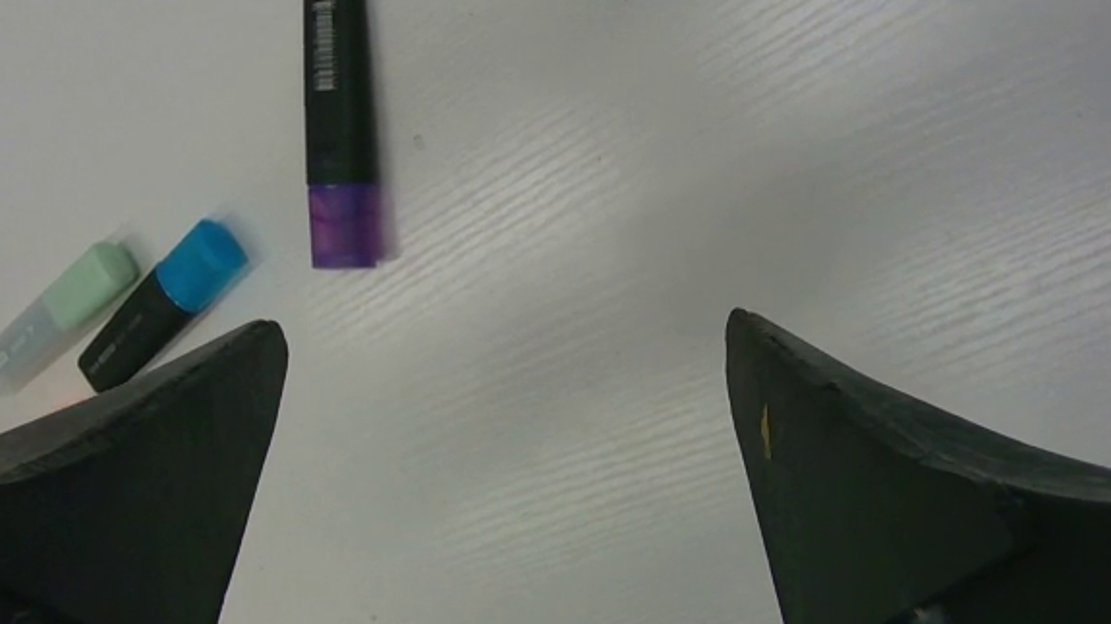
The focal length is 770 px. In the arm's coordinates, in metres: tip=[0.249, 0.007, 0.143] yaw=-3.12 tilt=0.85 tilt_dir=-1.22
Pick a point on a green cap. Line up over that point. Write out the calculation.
Green cap: pixel (107, 269)
Going straight down, the gripper lands at: (637, 263)
Offset right in the image: about -0.224 m
Offset up in the image: about -0.007 m
Image right, in the arm's axes = (cos(yaw), sin(yaw)) = (cos(-3.12), sin(-3.12)) = (-1.000, -0.022)
Image up, in the arm's axes = (-sin(yaw), cos(yaw)) = (0.022, -1.000)
Move = offset right * image right + offset up * image up = -0.224 * (-1.000, -0.022) + (-0.007) * (0.022, -1.000) = (0.224, 0.012) m
Target = tip + move = (0.249, 0.007) + (0.224, 0.012) = (0.473, 0.019) m
Length of the move = sqrt(0.224^2 + 0.012^2) = 0.224 m
Lined up already (within 0.02 m)? 0.224 >= 0.02, so no
